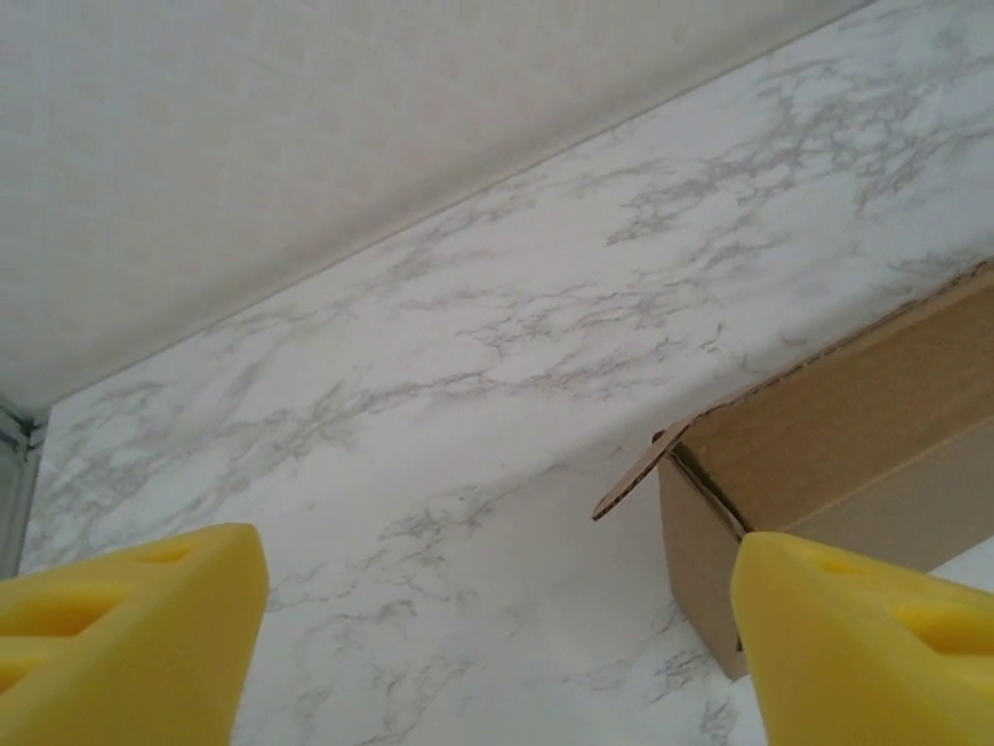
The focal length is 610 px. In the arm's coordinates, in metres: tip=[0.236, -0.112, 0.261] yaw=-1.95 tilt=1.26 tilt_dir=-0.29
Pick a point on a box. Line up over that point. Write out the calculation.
Box: at (861, 451)
Where the gripper would land: below the image
Gap right in the image: about 0.089 m
Gap up in the image: about 0.065 m
Image right, in the arm's axes = (cos(yaw), sin(yaw)) = (cos(-1.95), sin(-1.95)) = (-0.370, -0.929)
Image up, in the arm's axes = (-sin(yaw), cos(yaw)) = (0.929, -0.370)
Move = gap right * image right + gap up * image up = 0.089 * (-0.370, -0.929) + 0.065 * (0.929, -0.370) = (0.027, -0.107) m
Target = tip + move = (0.236, -0.112) + (0.027, -0.107) = (0.263, -0.219) m
Distance to move = sqrt(0.027^2 + (-0.107)^2) = 0.110 m
Lined up already (within 0.02 m)? 0.110 >= 0.02, so no
